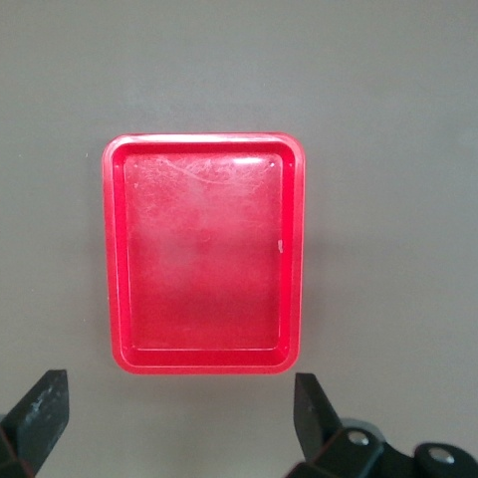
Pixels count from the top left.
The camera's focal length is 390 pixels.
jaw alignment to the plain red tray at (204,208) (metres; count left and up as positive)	(-0.01, +0.06)
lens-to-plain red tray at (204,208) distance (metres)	0.54
